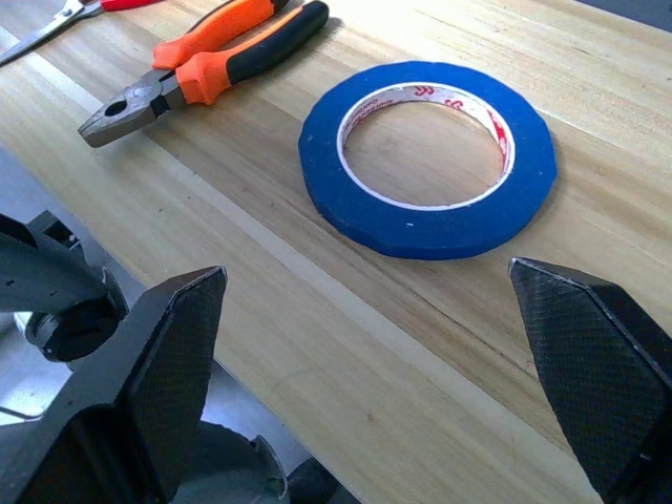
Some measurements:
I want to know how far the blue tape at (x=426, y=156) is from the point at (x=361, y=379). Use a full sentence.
The distance of the blue tape at (x=426, y=156) from the point at (x=361, y=379) is about 11.6 centimetres.
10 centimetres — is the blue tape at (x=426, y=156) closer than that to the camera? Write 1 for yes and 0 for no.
0
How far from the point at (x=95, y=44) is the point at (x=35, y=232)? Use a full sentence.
As the crow flies, the point at (x=35, y=232) to the point at (x=95, y=44) is 22.6 centimetres.
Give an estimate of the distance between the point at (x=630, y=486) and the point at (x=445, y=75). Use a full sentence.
The estimated distance from the point at (x=445, y=75) to the point at (x=630, y=486) is 21.0 centimetres.
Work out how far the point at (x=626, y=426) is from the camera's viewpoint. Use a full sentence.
The scene depth at the point at (x=626, y=426) is 6.4 centimetres.
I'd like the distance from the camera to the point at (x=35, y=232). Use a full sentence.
In camera coordinates, the point at (x=35, y=232) has a depth of 41.0 centimetres.
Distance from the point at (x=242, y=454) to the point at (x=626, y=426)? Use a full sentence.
The segment joining the point at (x=626, y=426) and the point at (x=242, y=454) has a length of 31.3 centimetres.
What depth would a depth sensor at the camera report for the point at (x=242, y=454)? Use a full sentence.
The point at (x=242, y=454) has a depth from the camera of 32.2 centimetres.
